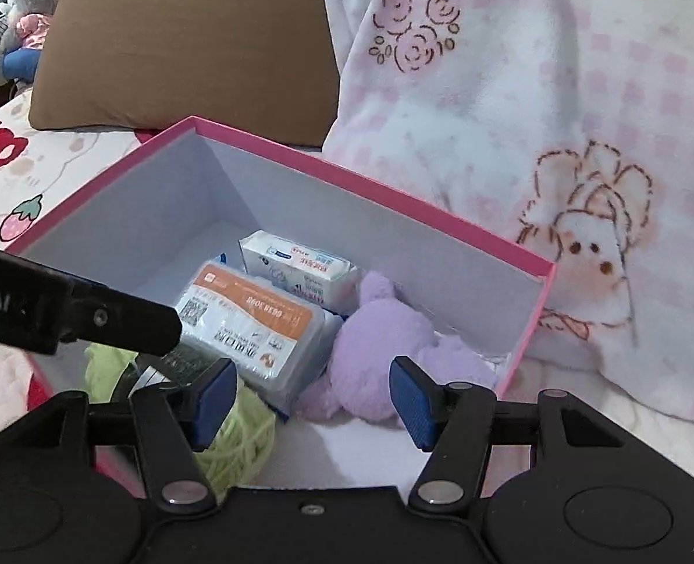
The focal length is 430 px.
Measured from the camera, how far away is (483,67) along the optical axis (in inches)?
9.70

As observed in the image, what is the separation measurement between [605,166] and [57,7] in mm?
775

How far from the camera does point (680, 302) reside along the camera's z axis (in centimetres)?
21.9

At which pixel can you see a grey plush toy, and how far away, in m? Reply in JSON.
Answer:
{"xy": [24, 12], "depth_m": 0.739}

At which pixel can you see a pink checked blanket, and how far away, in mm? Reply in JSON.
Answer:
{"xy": [576, 70], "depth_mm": 223}

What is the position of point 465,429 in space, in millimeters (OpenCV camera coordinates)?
(23, 29, 79)

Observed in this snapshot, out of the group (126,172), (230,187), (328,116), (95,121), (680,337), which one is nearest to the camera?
(680,337)

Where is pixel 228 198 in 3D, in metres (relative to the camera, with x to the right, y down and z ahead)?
(-0.101, -0.071, 0.356)

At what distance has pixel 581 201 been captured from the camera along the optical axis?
232mm

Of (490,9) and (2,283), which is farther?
(490,9)

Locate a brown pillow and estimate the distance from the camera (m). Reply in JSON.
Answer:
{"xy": [175, 29], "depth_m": 0.396}

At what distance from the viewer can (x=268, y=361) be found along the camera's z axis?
0.788 ft

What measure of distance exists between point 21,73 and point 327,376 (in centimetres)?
114.4

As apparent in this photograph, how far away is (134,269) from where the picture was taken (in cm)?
32.7

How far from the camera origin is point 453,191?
10.40 inches

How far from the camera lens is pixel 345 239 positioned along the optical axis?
0.968ft

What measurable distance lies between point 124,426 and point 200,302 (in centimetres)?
18.2

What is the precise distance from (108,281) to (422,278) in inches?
9.44

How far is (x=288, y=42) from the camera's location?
0.35 m

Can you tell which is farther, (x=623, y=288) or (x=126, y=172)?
(x=126, y=172)
